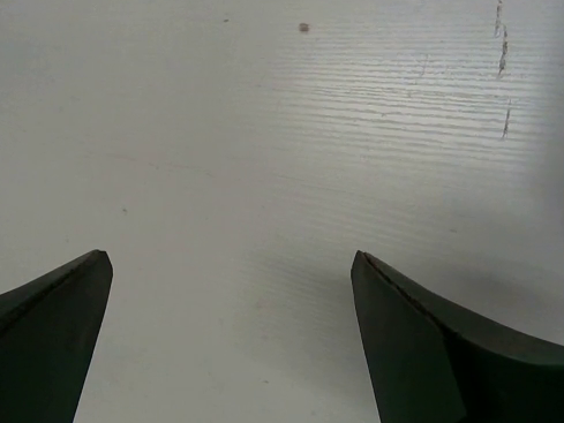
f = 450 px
<question>Is the spot at pixel (113, 176) nearer to the camera than the spot at pixel (47, 365), or the other way round? Tell me briefly.</question>
<answer>The spot at pixel (47, 365), I think.</answer>
<question>Is the spot at pixel (557, 116) nearer to the camera than the spot at pixel (202, 158), or the other way round? Tell me briefly.</question>
<answer>The spot at pixel (557, 116), I think.</answer>
